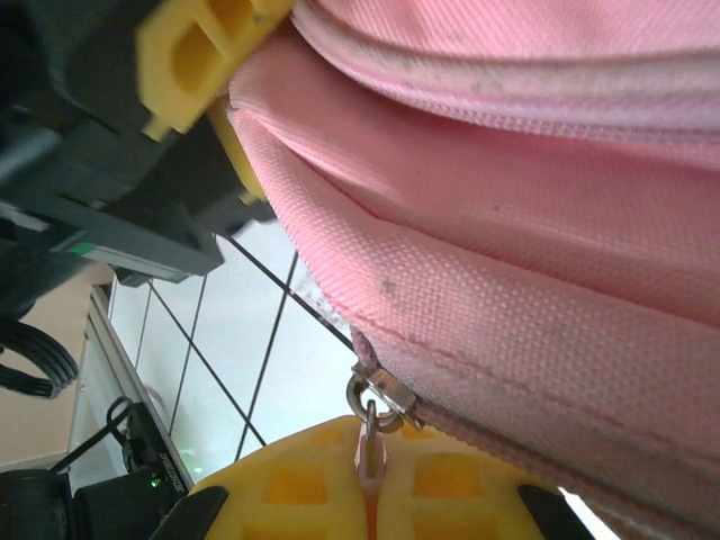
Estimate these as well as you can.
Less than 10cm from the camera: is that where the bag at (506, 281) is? yes
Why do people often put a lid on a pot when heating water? A lid keeps the heat in so the water boils faster.
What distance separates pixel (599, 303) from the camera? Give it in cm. ~5.9cm
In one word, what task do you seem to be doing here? Zipping
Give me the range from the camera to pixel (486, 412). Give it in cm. ~6.6cm
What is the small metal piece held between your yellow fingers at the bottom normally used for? It is pulled to open or close a fastening.
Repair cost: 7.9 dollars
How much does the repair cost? The repair costs 7.9 dollars.
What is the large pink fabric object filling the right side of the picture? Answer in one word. Bag
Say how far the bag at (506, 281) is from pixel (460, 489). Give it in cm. ~3.3cm
